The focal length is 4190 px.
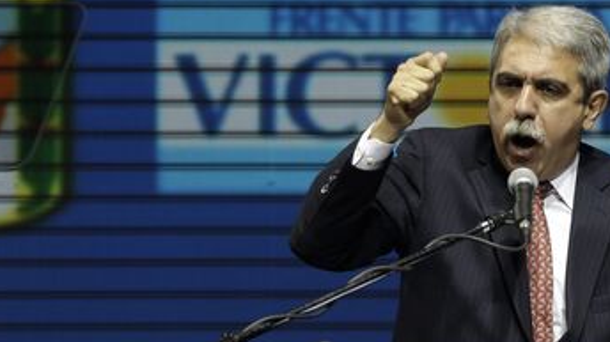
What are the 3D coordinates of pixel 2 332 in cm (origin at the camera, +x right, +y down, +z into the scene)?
(-132, 70, 1826)

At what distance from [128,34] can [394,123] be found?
8.71 metres

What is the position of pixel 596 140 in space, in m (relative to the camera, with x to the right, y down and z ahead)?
(1.27, -0.13, 18.28)

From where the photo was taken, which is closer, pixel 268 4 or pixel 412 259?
pixel 412 259

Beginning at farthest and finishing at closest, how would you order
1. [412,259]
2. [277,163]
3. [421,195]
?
[277,163], [421,195], [412,259]

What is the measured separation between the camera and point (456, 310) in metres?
10.2

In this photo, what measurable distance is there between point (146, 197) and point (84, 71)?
0.62 meters

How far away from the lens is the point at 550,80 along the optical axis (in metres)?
10.3

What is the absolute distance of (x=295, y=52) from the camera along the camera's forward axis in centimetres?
1830

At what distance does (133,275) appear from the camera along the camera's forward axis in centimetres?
1828

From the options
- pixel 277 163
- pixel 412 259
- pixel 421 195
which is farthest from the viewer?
pixel 277 163

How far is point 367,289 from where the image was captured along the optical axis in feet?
60.2

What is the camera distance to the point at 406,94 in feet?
30.5

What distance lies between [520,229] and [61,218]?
9.47 meters

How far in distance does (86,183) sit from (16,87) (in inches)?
20.4

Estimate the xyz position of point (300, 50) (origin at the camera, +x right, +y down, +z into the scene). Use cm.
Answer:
(-2, -53, 1828)

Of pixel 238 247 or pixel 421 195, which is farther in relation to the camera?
pixel 238 247

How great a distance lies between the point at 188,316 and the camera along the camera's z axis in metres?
18.2

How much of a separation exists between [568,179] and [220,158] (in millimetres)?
7558

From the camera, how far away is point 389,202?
10.7m

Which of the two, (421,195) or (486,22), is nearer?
(421,195)

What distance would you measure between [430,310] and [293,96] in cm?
802

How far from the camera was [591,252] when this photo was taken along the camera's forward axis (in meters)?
10.4
